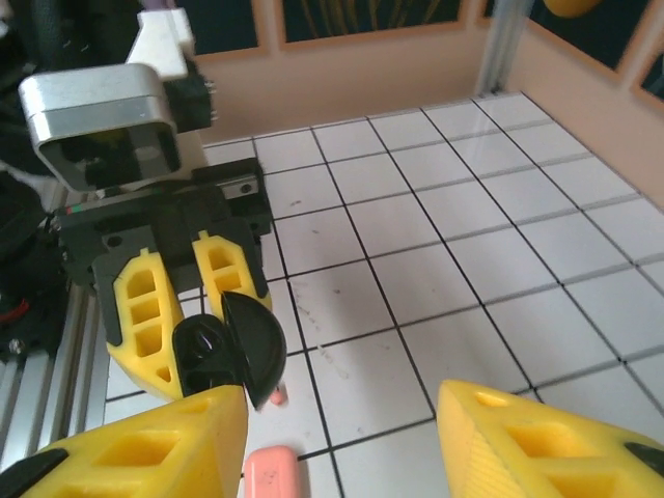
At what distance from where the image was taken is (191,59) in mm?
151

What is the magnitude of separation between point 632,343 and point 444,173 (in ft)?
1.037

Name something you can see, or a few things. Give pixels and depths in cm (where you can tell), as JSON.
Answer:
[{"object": "pink earbud", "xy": [278, 394]}, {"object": "held case", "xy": [222, 351], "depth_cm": 15.2}]

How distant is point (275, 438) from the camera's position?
36.5 centimetres

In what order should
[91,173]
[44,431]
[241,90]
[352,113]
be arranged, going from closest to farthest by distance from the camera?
1. [91,173]
2. [44,431]
3. [241,90]
4. [352,113]

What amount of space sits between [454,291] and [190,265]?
1.118 feet

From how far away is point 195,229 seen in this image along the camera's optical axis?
0.588ft

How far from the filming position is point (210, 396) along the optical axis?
0.082m

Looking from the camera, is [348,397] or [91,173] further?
[348,397]

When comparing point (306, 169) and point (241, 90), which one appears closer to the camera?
point (306, 169)

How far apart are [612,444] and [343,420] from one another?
338mm

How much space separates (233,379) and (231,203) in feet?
0.308

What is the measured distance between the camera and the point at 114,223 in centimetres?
18.1

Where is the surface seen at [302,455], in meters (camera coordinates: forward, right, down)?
(0.355, -0.025, 0.176)

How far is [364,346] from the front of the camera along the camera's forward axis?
42.4cm

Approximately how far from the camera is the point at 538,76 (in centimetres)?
70.5

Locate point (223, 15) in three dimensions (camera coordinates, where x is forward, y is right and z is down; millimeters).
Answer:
(611, -163, -358)

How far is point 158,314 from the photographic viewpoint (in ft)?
0.545
